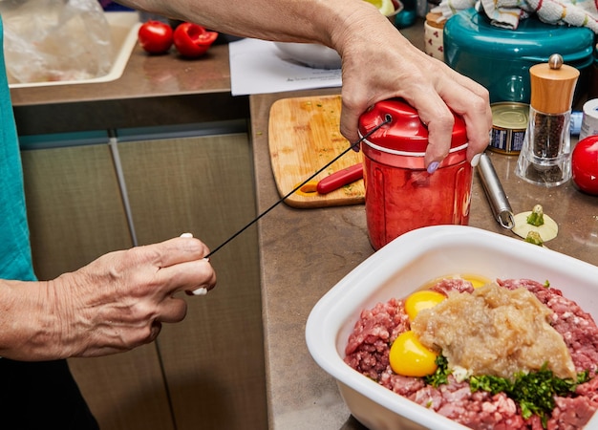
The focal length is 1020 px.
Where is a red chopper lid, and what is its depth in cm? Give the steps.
Location: (403, 127)
Edge pixels: (359, 119), (466, 138)
Size in the image = √((466 - 359)² + (138 - 119)²) = 109 px
Real size ≈ 11.3 cm
Depth = focal length × real size / size in the image = 1020 × 11.3 / 109 = 105.7 cm
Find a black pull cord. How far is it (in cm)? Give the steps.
Location: (301, 184)
Edge pixels: (203, 257), (391, 118)
Size in the image = √((391 - 203)² + (257 - 118)²) = 234 px
Real size ≈ 24.6 cm
Depth = focal length × real size / size in the image = 1020 × 24.6 / 234 = 107.2 cm
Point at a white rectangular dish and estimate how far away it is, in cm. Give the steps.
Location: (119, 51)
Edge pixels: (9, 87), (140, 25)
Size in the image = √((140 - 9)² + (87 - 25)²) = 145 px
Real size ≈ 27.6 cm
Depth = focal length × real size / size in the image = 1020 × 27.6 / 145 = 194.2 cm
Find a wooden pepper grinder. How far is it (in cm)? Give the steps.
Location: (548, 124)
Edge pixels: (542, 184), (556, 53)
Size in the image = √((556 - 542)² + (184 - 53)²) = 132 px
Real size ≈ 16.0 cm
Depth = focal length × real size / size in the image = 1020 × 16.0 / 132 = 123.6 cm
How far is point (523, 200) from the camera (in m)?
1.233
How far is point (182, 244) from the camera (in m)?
1.015
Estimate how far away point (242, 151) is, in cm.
164.2
